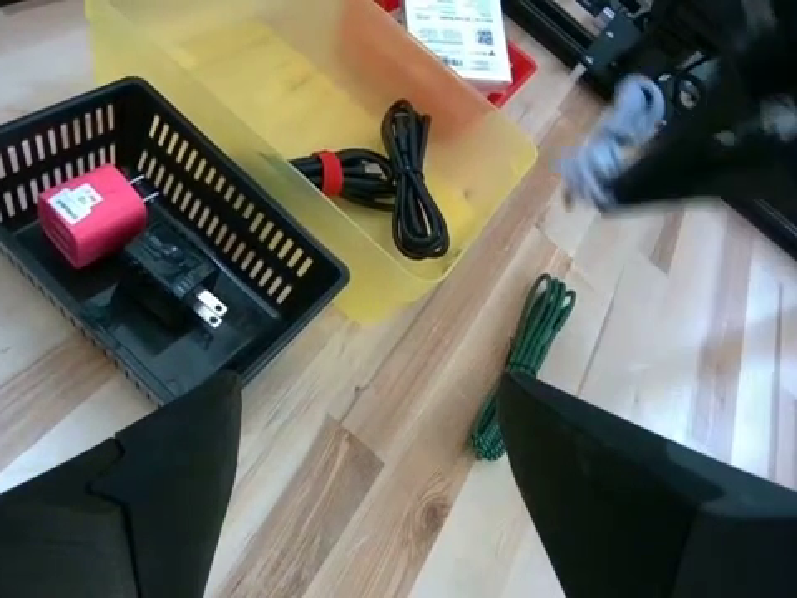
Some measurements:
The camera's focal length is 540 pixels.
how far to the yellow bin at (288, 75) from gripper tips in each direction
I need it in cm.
4.0 left, 8.0 up and 35.2 forward
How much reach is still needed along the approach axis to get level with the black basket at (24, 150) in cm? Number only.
15.7
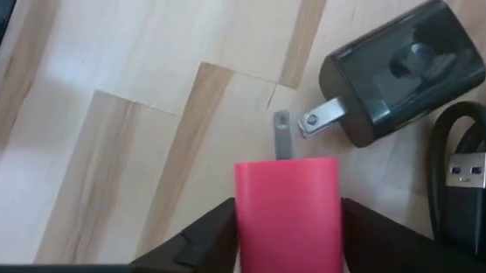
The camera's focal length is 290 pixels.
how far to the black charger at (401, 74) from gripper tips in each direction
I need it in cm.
3.1 right, 5.0 up and 0.8 back
